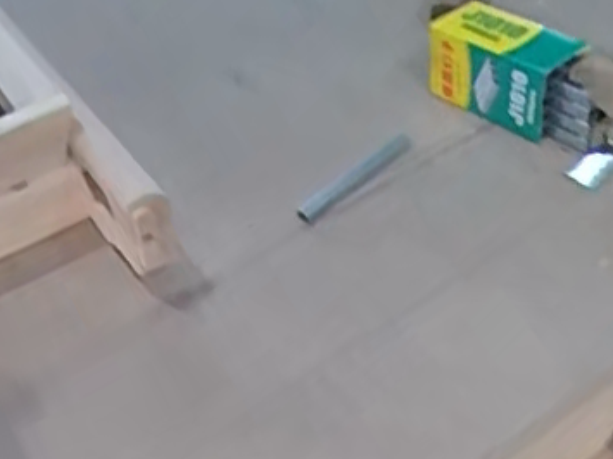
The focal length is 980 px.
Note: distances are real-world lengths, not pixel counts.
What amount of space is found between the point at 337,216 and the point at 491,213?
0.111 m

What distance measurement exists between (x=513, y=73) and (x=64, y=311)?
359 mm

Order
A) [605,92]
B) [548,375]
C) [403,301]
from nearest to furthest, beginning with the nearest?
1. [548,375]
2. [403,301]
3. [605,92]

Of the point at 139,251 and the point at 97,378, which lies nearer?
the point at 97,378

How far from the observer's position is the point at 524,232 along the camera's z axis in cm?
66.3

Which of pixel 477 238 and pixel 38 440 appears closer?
pixel 38 440

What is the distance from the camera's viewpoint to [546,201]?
68.0 cm

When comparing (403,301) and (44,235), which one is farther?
(44,235)

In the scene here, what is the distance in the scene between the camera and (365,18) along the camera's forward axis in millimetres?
1092

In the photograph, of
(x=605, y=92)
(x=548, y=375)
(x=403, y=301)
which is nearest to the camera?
(x=548, y=375)

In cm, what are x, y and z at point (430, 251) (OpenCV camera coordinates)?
(8.5, 1.5, 66.9)

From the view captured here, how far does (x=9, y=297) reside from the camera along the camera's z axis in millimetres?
671

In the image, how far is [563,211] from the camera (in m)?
0.669

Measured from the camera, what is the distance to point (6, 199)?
2.256ft

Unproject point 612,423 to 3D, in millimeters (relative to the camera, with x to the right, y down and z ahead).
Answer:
(184, 117, 582)

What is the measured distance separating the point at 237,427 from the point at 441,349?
131 mm

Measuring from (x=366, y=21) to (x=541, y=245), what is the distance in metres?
0.513

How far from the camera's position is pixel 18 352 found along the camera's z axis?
0.634 metres

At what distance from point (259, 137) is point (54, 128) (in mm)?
378

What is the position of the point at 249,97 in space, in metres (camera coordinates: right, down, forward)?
(-0.061, -0.141, 1.050)

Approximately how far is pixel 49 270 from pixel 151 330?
117 millimetres

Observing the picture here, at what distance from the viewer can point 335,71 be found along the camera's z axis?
1.052m

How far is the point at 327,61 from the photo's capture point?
1029 mm
